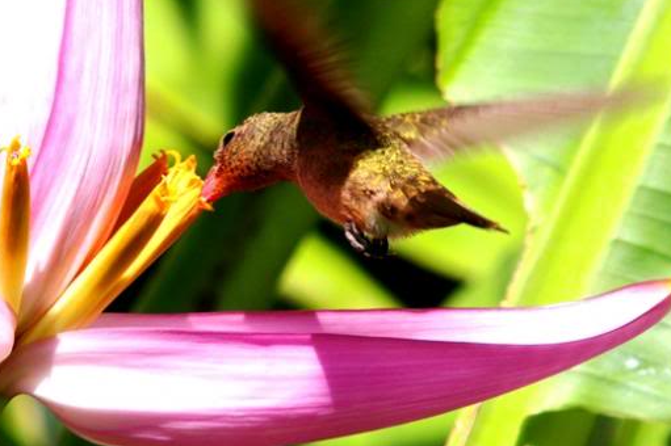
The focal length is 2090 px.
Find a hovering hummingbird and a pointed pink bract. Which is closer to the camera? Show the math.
Hovering hummingbird: at (359, 139), depth ≈ 44.4 cm
Pointed pink bract: at (309, 370), depth ≈ 38.1 cm
Compare the depths: 38.1 < 44.4
Closer: pointed pink bract
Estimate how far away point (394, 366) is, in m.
0.38
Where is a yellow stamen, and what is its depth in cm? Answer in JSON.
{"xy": [126, 252], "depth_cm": 42.0}
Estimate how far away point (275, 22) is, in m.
0.39
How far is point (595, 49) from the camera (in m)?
0.52
